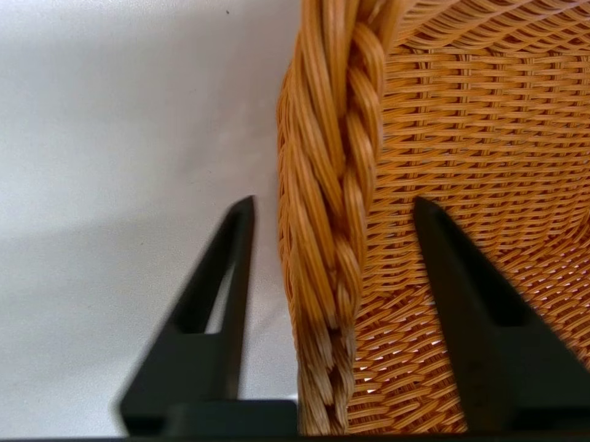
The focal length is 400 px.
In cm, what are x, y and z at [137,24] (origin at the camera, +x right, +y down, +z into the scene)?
(-4.6, -5.8, 11.8)

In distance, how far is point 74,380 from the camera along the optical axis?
0.15 m

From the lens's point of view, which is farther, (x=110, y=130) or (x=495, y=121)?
(x=495, y=121)

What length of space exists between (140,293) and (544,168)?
0.23 m

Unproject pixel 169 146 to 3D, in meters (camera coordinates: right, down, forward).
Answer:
(-0.042, -0.025, 0.137)

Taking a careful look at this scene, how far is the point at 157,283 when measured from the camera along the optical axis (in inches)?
6.11

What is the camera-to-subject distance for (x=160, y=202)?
0.14 metres

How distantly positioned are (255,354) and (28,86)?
0.14 m

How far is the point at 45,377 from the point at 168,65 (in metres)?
0.12

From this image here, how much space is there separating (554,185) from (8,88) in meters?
0.27

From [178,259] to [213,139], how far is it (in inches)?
1.92

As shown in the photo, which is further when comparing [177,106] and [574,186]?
[574,186]

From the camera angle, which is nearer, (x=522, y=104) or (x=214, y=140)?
(x=214, y=140)

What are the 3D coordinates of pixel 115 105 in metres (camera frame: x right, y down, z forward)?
(-0.055, -0.035, 0.124)

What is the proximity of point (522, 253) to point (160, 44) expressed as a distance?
246 mm

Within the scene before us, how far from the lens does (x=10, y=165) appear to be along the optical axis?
11.8 cm

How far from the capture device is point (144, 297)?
155 millimetres

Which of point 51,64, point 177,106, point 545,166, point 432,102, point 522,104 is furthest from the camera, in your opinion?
point 545,166

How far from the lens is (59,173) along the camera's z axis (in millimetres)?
124

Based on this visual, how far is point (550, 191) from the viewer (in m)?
0.24

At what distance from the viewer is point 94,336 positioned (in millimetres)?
152

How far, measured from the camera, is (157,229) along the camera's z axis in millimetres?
146

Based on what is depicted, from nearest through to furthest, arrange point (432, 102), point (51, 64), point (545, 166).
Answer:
point (51, 64) → point (432, 102) → point (545, 166)
